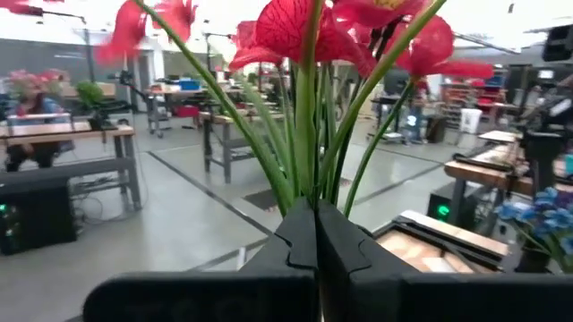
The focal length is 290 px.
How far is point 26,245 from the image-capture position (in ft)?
7.562

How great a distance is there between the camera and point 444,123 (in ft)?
17.915

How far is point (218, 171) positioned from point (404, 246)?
11.888ft

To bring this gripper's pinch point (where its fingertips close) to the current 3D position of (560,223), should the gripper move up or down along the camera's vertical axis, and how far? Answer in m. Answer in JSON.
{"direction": "down", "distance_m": 0.081}

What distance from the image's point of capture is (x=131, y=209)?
3.016m

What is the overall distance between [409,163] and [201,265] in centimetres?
376.1

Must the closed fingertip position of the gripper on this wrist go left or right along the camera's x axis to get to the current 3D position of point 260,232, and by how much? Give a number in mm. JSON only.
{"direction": "left", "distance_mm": 272}

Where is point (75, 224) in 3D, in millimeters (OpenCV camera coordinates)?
(-1830, 522, 2466)

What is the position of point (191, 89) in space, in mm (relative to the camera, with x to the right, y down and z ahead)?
(-1555, -1177, 4622)

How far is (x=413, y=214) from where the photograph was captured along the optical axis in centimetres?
108.4

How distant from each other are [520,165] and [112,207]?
356.8 cm

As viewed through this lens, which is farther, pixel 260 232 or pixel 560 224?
pixel 260 232

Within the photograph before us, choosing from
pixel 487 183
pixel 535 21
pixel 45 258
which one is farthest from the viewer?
pixel 535 21

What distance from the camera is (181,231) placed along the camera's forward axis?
2.650 metres

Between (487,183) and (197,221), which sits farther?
(197,221)

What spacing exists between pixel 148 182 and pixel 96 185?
81.3 centimetres

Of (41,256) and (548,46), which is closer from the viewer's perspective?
(548,46)

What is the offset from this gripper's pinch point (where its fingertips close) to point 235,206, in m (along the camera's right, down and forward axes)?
(-0.582, 0.447, 3.054)

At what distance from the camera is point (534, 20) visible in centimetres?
400.6

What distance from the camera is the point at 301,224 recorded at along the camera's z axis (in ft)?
0.271

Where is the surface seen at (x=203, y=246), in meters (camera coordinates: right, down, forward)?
(-0.712, 0.698, 2.430)

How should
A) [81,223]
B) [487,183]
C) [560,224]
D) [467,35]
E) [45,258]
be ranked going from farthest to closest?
[467,35], [81,223], [45,258], [487,183], [560,224]

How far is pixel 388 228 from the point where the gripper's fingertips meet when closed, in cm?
94.8

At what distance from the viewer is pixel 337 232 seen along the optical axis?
0.258 feet

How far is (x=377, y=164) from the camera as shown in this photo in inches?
183.85

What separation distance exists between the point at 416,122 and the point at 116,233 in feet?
17.462

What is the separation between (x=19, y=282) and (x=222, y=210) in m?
1.617
